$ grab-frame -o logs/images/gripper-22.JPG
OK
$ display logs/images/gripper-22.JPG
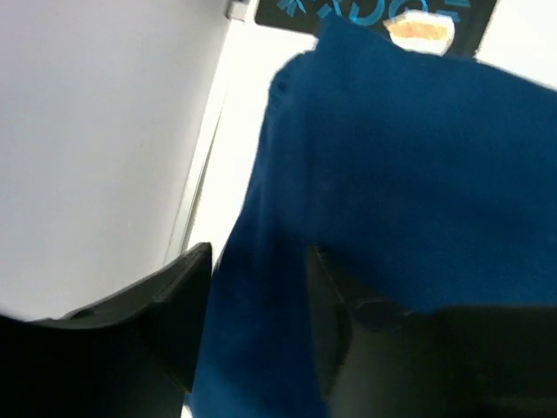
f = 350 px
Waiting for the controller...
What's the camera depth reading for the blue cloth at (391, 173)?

Approximately 14.9 cm.

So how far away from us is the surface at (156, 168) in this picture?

21.3 cm or so.

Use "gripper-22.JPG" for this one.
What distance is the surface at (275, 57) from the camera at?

The camera is 18.1 cm from the surface at (275, 57).

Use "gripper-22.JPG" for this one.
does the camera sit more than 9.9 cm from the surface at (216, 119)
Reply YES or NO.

YES.

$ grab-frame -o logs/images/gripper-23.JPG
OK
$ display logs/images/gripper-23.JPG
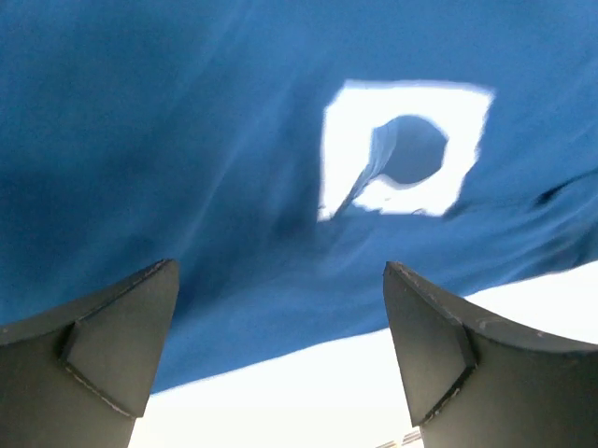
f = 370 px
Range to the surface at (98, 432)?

Somewhere near 9.1 cm.

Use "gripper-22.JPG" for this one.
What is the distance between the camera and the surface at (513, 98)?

It's roughly 13.7 cm from the lens.

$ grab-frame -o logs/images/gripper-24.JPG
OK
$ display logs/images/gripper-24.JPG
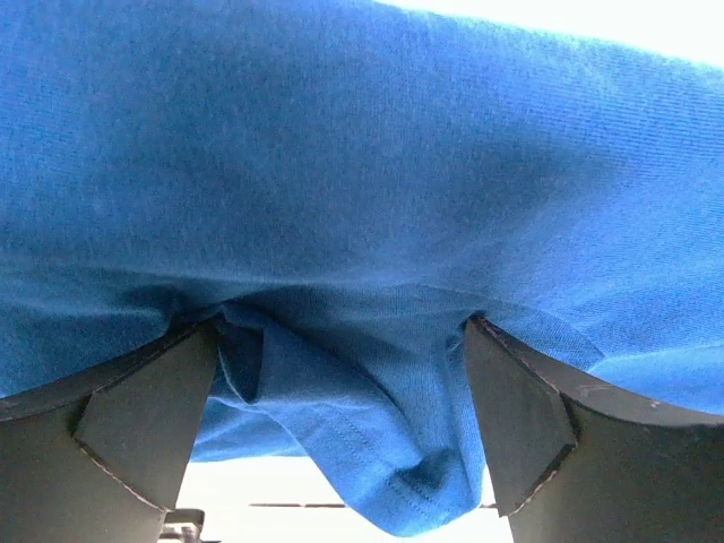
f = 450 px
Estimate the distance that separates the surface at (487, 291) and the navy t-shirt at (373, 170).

Around 5.6 cm.

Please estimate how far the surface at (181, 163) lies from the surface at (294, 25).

It's about 3.5 cm.

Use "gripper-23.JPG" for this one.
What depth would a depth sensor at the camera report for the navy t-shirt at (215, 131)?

17.6 cm from the camera.

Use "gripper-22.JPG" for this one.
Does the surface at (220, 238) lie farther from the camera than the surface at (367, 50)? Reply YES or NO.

YES.

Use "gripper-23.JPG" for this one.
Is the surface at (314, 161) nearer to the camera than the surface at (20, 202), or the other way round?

The surface at (20, 202) is nearer.

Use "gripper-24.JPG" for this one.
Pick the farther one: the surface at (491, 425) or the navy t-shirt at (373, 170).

The surface at (491, 425) is more distant.

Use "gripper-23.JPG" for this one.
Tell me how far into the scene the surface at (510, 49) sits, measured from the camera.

The surface at (510, 49) sits about 22.6 cm away.

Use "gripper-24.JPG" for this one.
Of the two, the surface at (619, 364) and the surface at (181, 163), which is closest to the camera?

The surface at (181, 163) is nearer the lens.

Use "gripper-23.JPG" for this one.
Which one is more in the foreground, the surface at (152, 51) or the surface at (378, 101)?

Looks like the surface at (152, 51).

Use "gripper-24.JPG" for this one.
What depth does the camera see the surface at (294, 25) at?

Maybe 8.0 cm.

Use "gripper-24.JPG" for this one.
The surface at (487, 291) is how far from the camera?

13.1 cm.

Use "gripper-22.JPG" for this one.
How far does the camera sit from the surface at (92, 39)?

Depth: 15.1 cm.

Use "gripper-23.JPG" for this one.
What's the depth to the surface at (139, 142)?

16.4 cm.

